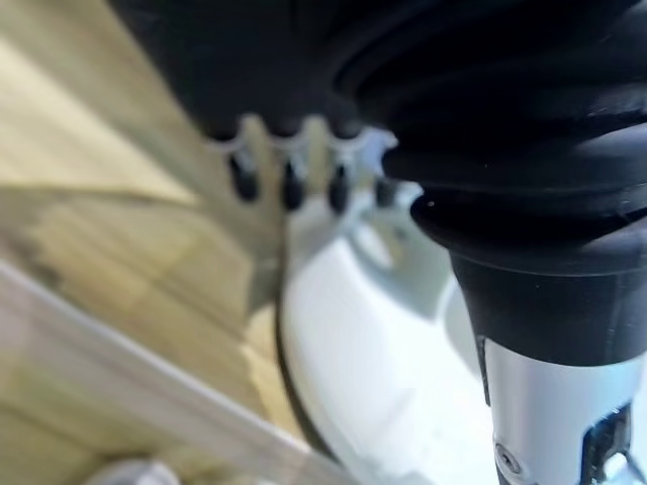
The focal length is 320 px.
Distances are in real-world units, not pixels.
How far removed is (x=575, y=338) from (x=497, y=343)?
0.067ft

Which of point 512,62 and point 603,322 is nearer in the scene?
point 512,62

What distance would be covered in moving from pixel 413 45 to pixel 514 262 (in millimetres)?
49

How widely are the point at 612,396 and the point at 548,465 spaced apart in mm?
32

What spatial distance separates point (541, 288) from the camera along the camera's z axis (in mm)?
79

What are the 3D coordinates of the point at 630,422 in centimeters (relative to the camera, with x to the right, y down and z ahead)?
(8.5, 4.6, 8.9)

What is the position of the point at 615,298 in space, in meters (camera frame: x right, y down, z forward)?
(0.067, 0.009, 0.075)

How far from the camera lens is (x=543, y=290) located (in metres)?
0.079

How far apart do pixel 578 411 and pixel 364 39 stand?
112 millimetres

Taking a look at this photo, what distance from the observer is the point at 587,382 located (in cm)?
8.6

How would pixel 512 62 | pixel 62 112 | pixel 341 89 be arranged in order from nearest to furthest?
pixel 512 62
pixel 341 89
pixel 62 112

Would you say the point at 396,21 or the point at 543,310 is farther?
the point at 543,310

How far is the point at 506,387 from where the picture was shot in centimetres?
10.2

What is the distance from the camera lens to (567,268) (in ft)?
0.211

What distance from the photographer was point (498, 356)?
3.94 inches

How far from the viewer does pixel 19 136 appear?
204 mm

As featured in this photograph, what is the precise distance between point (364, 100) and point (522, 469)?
0.426 ft

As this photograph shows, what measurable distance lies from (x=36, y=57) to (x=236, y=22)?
23.7 cm

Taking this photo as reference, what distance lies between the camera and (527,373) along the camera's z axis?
0.094m

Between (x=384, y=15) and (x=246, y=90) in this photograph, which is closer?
(x=384, y=15)

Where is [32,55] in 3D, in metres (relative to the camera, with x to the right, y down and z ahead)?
(-0.194, -0.134, 0.203)

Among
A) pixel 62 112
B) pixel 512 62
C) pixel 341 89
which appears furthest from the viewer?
pixel 62 112

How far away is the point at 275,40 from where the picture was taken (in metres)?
0.069
